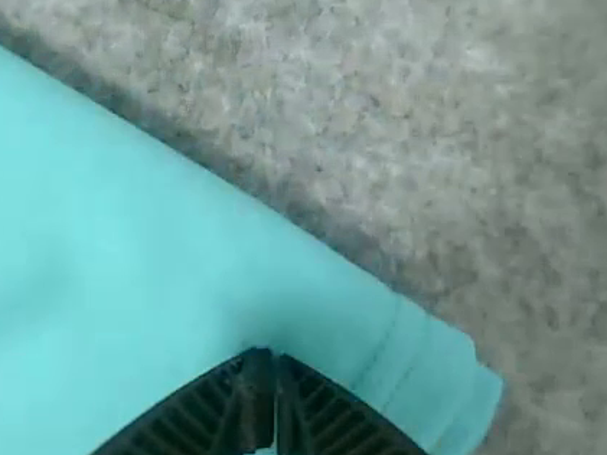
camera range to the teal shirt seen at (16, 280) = 0.12 m.
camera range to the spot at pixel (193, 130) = 0.13 m.
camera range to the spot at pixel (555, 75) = 0.13 m.
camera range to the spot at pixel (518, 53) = 0.13 m.
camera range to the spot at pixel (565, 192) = 0.14 m.
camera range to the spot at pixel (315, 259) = 0.12 m.
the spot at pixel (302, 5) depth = 0.13 m.
